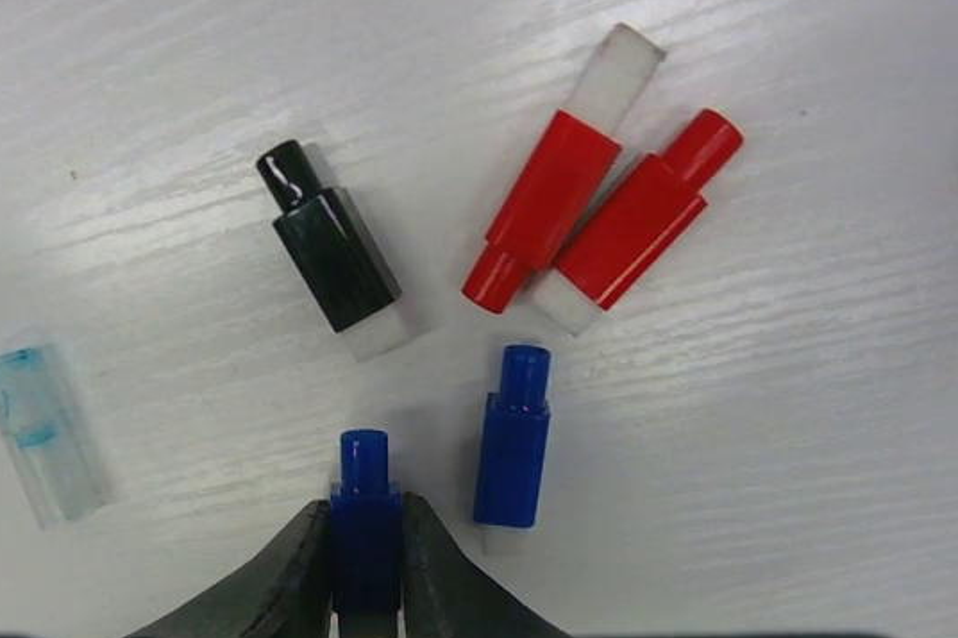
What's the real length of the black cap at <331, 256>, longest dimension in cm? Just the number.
3.3
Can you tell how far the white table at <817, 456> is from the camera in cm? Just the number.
13.3
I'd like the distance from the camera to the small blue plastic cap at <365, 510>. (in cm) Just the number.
13.4
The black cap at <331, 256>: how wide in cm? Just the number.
1.4
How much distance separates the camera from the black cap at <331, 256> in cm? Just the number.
12.4
